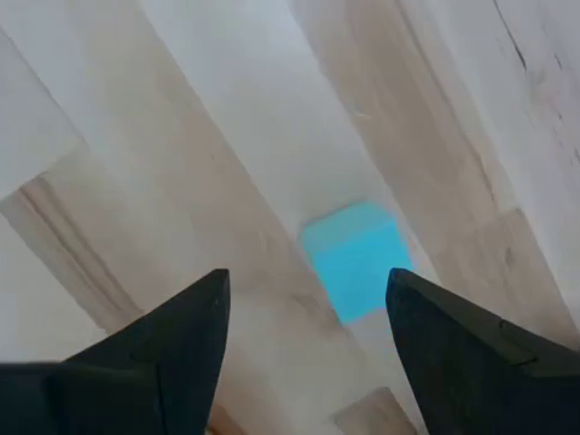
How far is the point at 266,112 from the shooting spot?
0.145m

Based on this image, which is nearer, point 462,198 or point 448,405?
point 448,405

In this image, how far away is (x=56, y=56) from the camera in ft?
0.435

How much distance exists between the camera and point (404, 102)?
0.150 m

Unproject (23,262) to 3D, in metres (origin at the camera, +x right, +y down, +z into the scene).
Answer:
(-0.104, 0.018, 0.148)

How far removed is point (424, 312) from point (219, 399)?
4.83 inches

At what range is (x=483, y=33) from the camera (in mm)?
147

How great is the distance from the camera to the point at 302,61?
0.467ft

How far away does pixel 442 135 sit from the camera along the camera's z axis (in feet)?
0.508

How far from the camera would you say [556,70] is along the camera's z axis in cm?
15.4

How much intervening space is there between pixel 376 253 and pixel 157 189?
0.085m

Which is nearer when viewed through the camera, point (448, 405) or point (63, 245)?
point (448, 405)

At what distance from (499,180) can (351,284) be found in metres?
0.077

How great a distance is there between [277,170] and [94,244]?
0.077 m

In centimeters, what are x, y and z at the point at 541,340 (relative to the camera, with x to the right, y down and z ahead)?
(4.3, 2.1, 6.8)

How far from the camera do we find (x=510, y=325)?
74 millimetres

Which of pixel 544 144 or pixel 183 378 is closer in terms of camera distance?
pixel 183 378

